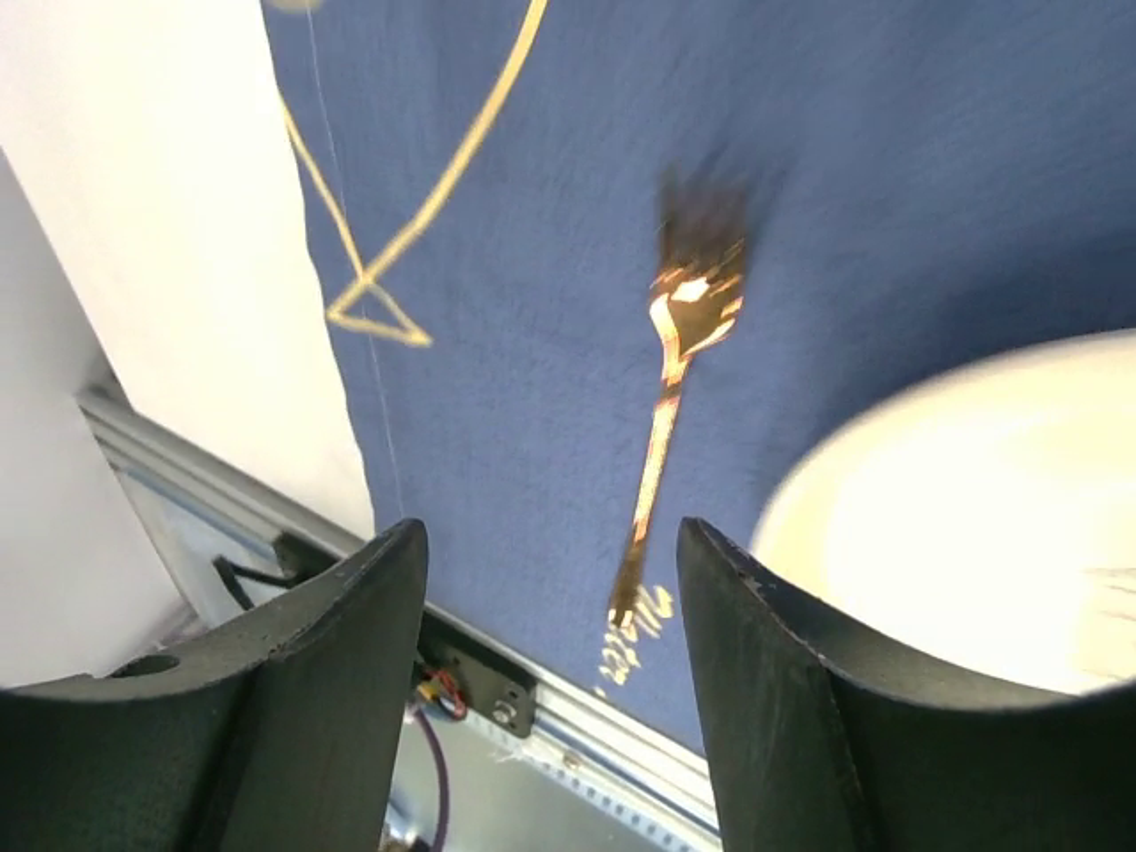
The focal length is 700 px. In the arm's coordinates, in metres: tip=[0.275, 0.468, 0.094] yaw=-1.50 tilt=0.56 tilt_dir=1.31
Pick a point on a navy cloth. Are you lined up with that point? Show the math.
Navy cloth: at (533, 215)
Going straight down, the gripper lands at: (690, 355)
Offset right in the picture ≈ -0.052 m
Offset up in the picture ≈ 0.031 m
Picture right, in the arm's axes = (cos(yaw), sin(yaw)) = (cos(-1.50), sin(-1.50)) = (0.071, -0.997)
Picture up, in the arm's axes = (-sin(yaw), cos(yaw)) = (0.997, 0.071)
Move = offset right · picture right + offset up · picture up = -0.052 · (0.071, -0.997) + 0.031 · (0.997, 0.071) = (0.027, 0.054) m
Target = tip + move = (0.275, 0.468) + (0.027, 0.054) = (0.302, 0.522) m
Distance to move = √(0.027² + 0.054²) = 0.060 m
Lined up (within 0.02 m)? 0.060 ≥ 0.02, so no
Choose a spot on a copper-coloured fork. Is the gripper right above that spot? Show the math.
Copper-coloured fork: at (659, 444)
Going straight down, the gripper lands at: (690, 355)
Offset right in the picture ≈ -0.006 m
Offset up in the picture ≈ -0.038 m
Picture right, in the arm's axes = (cos(yaw), sin(yaw)) = (cos(-1.50), sin(-1.50)) = (0.071, -0.997)
Picture up, in the arm's axes = (-sin(yaw), cos(yaw)) = (0.997, 0.071)
Move = offset right · picture right + offset up · picture up = -0.006 · (0.071, -0.997) + (-0.038) · (0.997, 0.071) = (-0.038, 0.003) m
Target = tip + move = (0.275, 0.468) + (-0.038, 0.003) = (0.237, 0.471) m
Distance to move = √((-0.038)² + 0.003²) = 0.038 m
Lined up (within 0.02 m)? 0.038 ≥ 0.02, so no
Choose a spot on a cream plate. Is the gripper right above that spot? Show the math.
Cream plate: at (959, 533)
Going straight down, the gripper lands at: (690, 355)
Offset right in the picture ≈ 0.082 m
Offset up in the picture ≈ -0.025 m
Picture right, in the arm's axes = (cos(yaw), sin(yaw)) = (cos(-1.50), sin(-1.50)) = (0.071, -0.997)
Picture up, in the arm's axes = (-sin(yaw), cos(yaw)) = (0.997, 0.071)
Move = offset right · picture right + offset up · picture up = 0.082 · (0.071, -0.997) + (-0.025) · (0.997, 0.071) = (-0.019, -0.084) m
Target = tip + move = (0.275, 0.468) + (-0.019, -0.084) = (0.256, 0.384) m
Distance to move = √((-0.019)² + (-0.084)²) = 0.086 m
Lined up (within 0.02 m)? 0.086 ≥ 0.02, so no
